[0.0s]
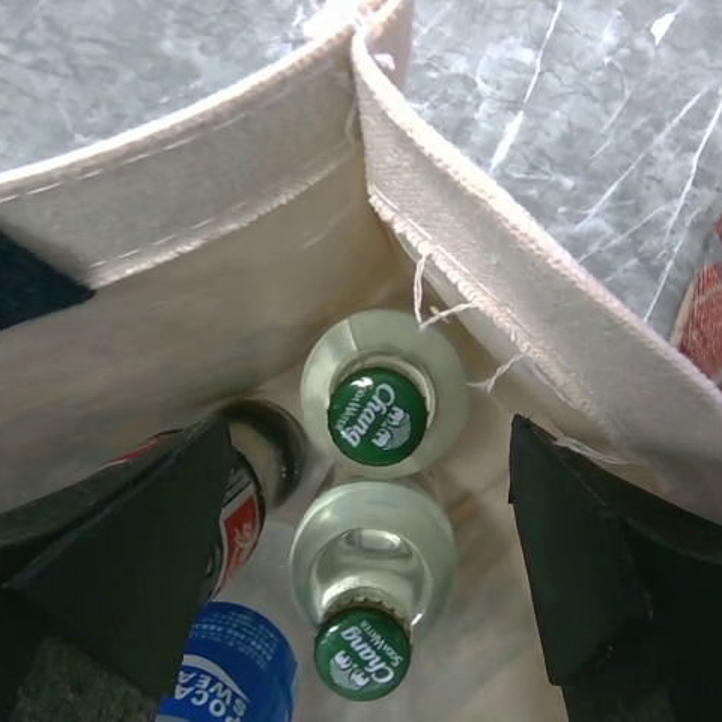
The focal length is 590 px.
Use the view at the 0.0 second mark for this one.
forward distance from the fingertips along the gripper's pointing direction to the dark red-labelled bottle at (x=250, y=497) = 16 millimeters
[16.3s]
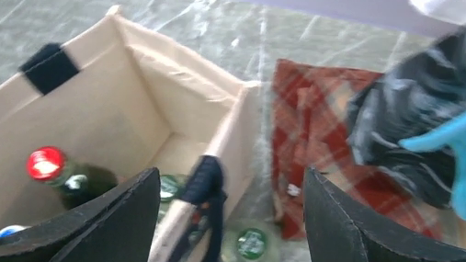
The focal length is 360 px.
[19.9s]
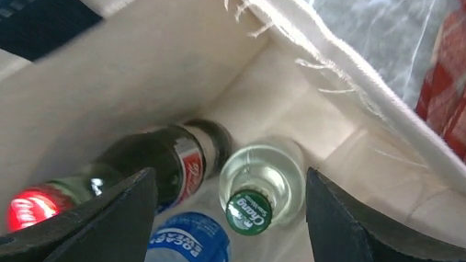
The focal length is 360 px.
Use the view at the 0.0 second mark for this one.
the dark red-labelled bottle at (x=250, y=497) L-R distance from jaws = left: 44 millimeters
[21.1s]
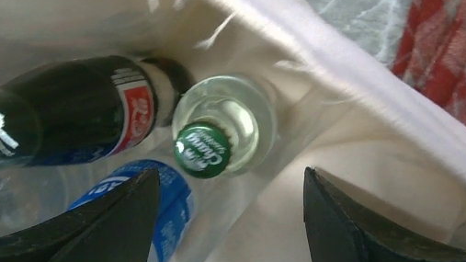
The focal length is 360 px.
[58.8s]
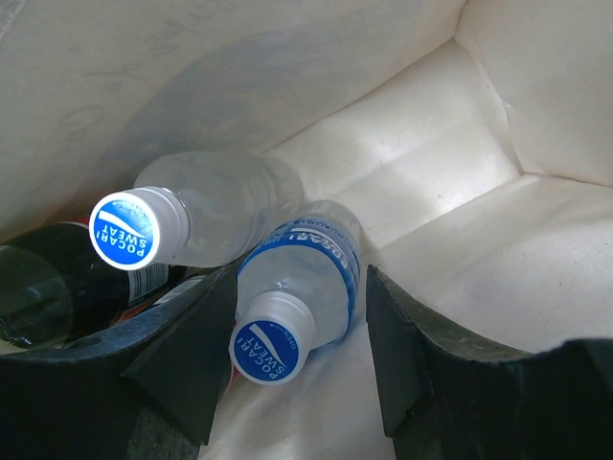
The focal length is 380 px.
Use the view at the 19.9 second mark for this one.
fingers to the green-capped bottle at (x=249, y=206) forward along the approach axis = 17 millimeters
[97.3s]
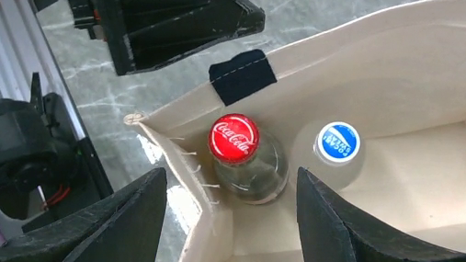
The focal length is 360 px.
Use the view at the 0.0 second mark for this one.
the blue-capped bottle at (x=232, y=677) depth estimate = 196 millimeters
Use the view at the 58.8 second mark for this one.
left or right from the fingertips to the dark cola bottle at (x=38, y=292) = left
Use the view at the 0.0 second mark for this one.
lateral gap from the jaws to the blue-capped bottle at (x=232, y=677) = left: 46 millimeters
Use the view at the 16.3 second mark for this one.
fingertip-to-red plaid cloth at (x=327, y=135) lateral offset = right: 123 millimeters
